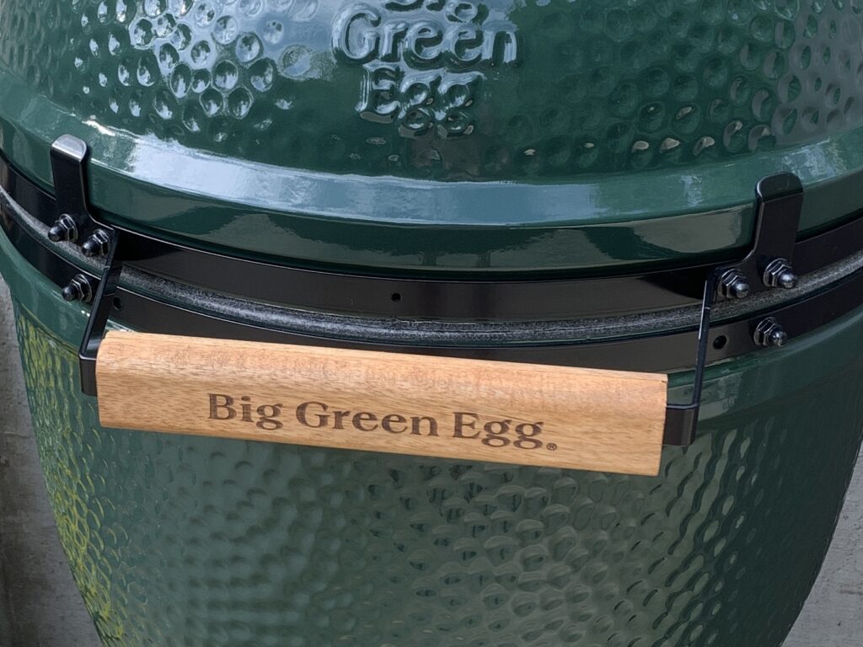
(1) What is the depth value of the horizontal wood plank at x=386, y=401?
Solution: 90.4 cm
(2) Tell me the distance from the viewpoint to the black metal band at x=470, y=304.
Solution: 94.1 cm
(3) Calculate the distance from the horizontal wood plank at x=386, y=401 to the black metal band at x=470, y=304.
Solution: 7.4 cm
